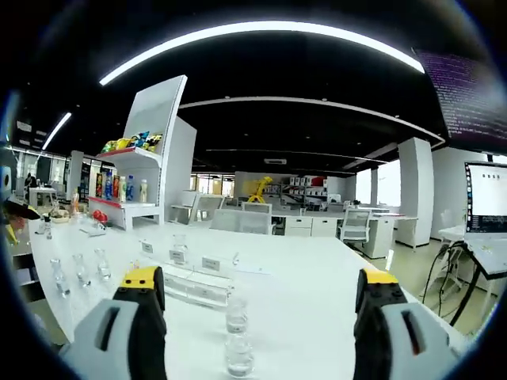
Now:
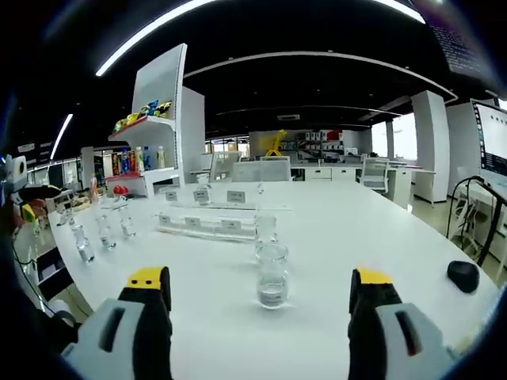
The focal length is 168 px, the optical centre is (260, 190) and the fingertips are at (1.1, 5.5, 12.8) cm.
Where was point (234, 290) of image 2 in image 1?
[203, 357]
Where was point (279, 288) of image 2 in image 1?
[244, 366]
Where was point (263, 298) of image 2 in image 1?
[230, 371]
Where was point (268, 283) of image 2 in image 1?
[235, 361]
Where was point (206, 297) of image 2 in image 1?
[178, 360]
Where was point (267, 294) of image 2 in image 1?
[233, 370]
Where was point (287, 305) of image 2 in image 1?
[252, 376]
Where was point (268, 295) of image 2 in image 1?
[234, 370]
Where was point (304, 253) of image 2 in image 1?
[273, 326]
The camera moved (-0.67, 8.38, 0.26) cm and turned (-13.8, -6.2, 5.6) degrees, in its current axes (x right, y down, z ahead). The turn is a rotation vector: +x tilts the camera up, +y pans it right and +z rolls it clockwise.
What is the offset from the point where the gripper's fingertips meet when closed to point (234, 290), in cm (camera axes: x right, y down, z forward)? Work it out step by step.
Same point in image 1: (203, 357)
Lens distortion: too large to triangulate
Depth by eye ≈ 23.2 cm
Right of the camera ≈ -4.2 cm
Down from the camera ≈ 15.9 cm
From the fingertips = (right, down, depth) - fingertips = (-4.2, 15.9, 23.2) - (1.1, 5.5, 12.8) = (-5.3, 10.4, 10.4) cm
Between the fingers? no
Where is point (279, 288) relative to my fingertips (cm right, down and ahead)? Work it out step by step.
Same point in image 1: (244, 366)
Lens distortion: too large to triangulate
Depth by eye ≈ 18.5 cm
Right of the camera ≈ 2.4 cm
Down from the camera ≈ 12.3 cm
From the fingertips = (right, down, depth) - fingertips = (2.4, 12.3, 18.5) - (1.1, 5.5, 12.8) = (1.3, 6.8, 5.7) cm
Between the fingers? no
